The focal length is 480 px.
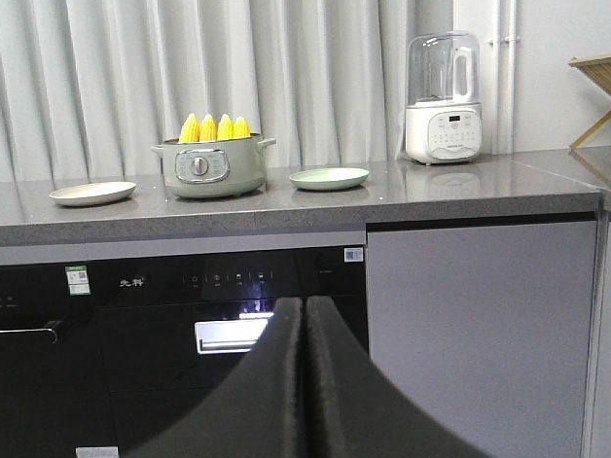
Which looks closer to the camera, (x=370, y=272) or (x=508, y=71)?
(x=370, y=272)

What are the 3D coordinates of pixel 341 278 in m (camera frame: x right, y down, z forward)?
(0.076, 0.104, 1.018)

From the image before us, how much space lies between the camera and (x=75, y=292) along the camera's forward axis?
3.426ft

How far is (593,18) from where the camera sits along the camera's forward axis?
142.9 cm

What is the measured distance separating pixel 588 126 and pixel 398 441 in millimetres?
1730

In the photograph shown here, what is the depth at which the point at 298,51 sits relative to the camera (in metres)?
1.489

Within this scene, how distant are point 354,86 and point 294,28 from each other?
25.3 cm

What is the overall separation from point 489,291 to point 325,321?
0.986 meters

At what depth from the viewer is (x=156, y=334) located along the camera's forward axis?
1.066m

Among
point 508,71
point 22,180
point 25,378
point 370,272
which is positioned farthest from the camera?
point 22,180

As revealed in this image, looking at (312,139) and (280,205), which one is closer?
(280,205)

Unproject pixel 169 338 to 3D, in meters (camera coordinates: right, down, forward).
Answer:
(-0.294, 0.239, 1.068)

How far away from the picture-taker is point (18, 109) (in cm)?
157.0

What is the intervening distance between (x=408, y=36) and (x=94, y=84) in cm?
98.4

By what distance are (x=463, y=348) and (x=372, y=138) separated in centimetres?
74.2

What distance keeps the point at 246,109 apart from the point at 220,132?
1.120ft

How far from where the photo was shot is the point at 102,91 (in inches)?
60.64

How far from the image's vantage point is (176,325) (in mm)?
1059

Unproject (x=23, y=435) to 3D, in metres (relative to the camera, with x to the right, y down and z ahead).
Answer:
(-0.648, 0.475, 1.144)

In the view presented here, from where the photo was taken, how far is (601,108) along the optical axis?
150.3cm

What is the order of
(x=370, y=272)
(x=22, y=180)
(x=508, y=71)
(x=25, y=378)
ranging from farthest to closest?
(x=22, y=180) > (x=508, y=71) > (x=25, y=378) > (x=370, y=272)

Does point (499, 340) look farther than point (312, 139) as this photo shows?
No

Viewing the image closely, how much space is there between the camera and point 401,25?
57.25 inches
